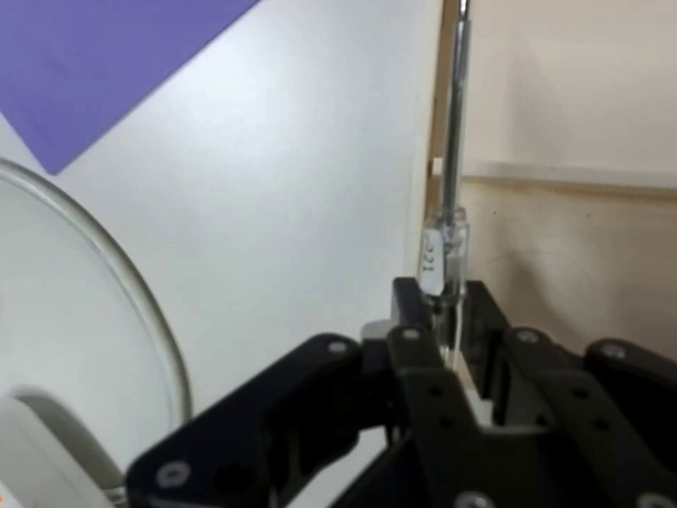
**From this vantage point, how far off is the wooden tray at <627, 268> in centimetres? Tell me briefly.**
The camera is 22.3 cm from the wooden tray at <627, 268>.

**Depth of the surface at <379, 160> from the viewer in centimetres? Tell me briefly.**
The depth is 23.1 cm.

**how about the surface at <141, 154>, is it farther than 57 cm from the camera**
No.

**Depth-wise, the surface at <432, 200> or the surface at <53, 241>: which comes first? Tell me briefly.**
The surface at <432, 200> is closest.

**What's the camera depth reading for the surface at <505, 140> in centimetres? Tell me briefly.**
Depth: 22.1 cm.

